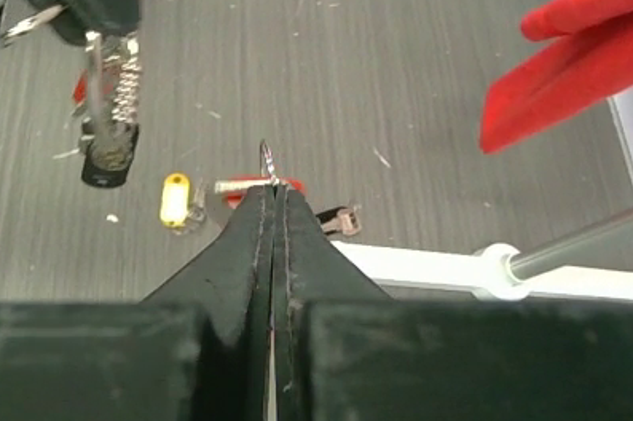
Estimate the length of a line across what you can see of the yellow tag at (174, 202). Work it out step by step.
True size ≈ 4.8 cm
Edges: (172, 227), (177, 173)
Size in the image = √((177 − 172)² + (227 − 173)²) = 54 px
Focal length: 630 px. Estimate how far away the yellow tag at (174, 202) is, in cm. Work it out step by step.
Distance = focal length × true size ÷ size in the image = 630 × 4.8 ÷ 54 = 56.0 cm
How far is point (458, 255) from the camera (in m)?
0.58
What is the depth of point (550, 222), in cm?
66.3
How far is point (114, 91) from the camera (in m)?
0.18
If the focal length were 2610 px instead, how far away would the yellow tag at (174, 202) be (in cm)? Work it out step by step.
Distance = focal length × true size ÷ size in the image = 2610 × 4.8 ÷ 54 = 232.0 cm
